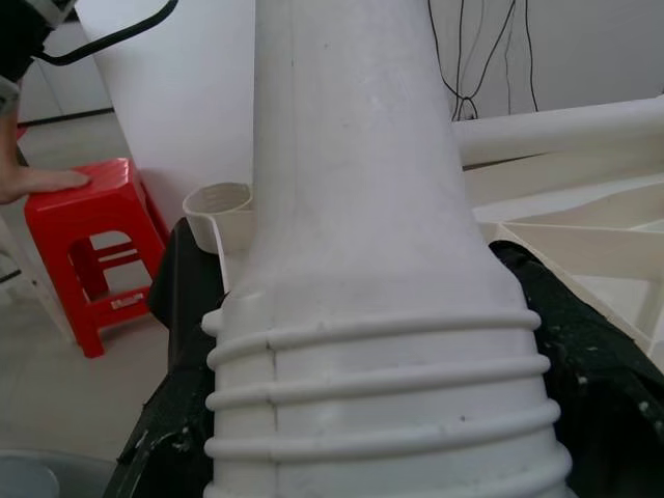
Find the distance between pixel (506, 211) and the camera.
It's about 30.3 centimetres away.
Find the distance between pixel (538, 231) and the camera.
It's about 27.4 centimetres away.
Find the distance between pixel (185, 472) and the camera.
It's about 6.2 centimetres away.
Find the distance between pixel (213, 407) and the camera.
It's about 6.1 centimetres away.
Find the distance between pixel (335, 65) and the camera.
It's about 6.5 centimetres away.
Find the distance between pixel (319, 56) and the camera.
It's about 6.7 centimetres away.
Can you tell how far pixel (104, 197) is from the camera?
108.1 centimetres, roughly.
Please estimate how far pixel (506, 211) lies from pixel (335, 65).
Straight line: 26.8 centimetres.
